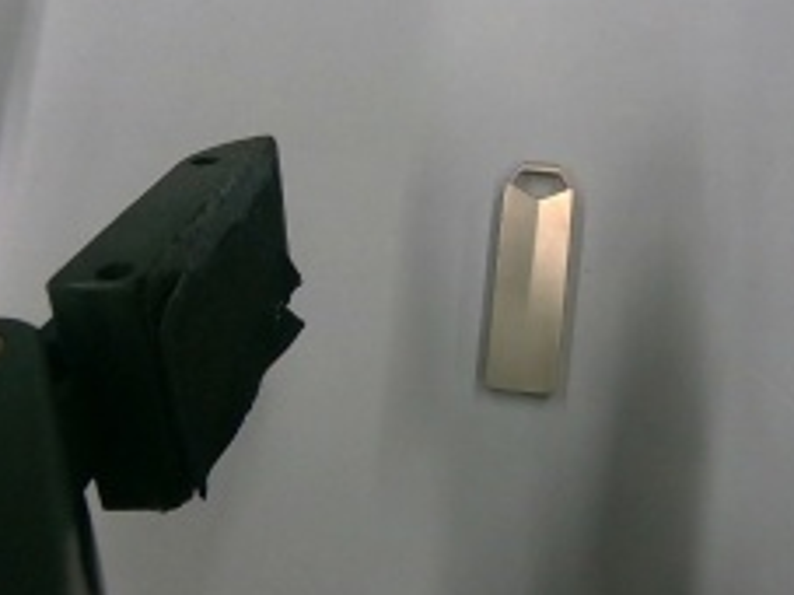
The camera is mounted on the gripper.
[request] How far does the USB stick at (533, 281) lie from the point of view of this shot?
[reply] The USB stick at (533, 281) sits about 12.9 centimetres away.
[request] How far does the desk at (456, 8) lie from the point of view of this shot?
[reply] The desk at (456, 8) sits about 13.7 centimetres away.
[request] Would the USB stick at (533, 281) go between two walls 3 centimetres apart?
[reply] yes
